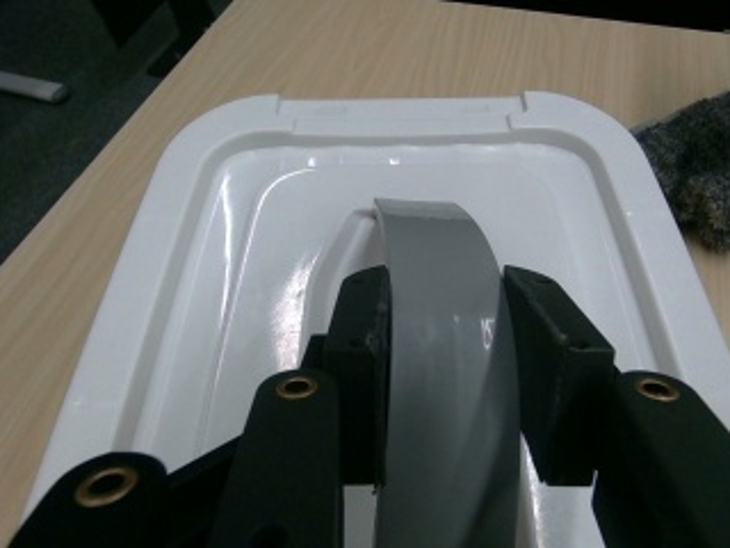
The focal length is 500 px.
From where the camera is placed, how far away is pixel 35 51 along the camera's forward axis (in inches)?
71.07

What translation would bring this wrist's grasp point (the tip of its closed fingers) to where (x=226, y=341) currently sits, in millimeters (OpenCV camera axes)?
(-56, 11, 28)

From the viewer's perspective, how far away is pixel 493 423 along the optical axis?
77 mm

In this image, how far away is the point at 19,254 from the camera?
14.73 inches

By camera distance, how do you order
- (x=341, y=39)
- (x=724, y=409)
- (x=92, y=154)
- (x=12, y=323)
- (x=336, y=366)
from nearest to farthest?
1. (x=336, y=366)
2. (x=724, y=409)
3. (x=12, y=323)
4. (x=341, y=39)
5. (x=92, y=154)

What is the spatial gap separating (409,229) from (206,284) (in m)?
0.077

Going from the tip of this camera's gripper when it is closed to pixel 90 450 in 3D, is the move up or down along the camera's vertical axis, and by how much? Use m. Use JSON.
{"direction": "down", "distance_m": 0.028}

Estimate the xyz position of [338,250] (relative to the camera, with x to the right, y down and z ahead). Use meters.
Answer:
(-0.008, -0.007, 0.149)

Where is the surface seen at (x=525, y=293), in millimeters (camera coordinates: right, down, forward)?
(28, 3, 84)

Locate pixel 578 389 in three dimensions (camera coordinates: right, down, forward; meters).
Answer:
(0.031, 0.017, 0.070)

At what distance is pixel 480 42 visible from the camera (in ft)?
1.510

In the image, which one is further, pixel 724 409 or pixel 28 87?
pixel 28 87

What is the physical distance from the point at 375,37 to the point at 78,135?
136.0cm

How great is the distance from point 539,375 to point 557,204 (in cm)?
9.3

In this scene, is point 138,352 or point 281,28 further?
point 281,28

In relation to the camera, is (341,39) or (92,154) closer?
(341,39)

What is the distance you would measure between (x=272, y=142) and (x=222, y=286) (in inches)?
2.31

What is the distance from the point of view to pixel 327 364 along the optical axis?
7.3 centimetres

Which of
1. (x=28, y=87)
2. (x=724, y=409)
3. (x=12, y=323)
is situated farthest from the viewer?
(x=28, y=87)

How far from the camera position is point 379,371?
0.076 m

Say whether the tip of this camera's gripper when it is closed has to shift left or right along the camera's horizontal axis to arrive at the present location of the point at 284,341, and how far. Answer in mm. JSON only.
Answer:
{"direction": "left", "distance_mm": 40}

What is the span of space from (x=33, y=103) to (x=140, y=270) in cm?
186.3

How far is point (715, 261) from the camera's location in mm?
306

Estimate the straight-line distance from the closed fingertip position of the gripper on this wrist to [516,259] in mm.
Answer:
35

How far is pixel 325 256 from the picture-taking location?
0.151 m

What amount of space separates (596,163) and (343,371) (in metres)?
0.130

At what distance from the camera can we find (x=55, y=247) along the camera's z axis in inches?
14.71
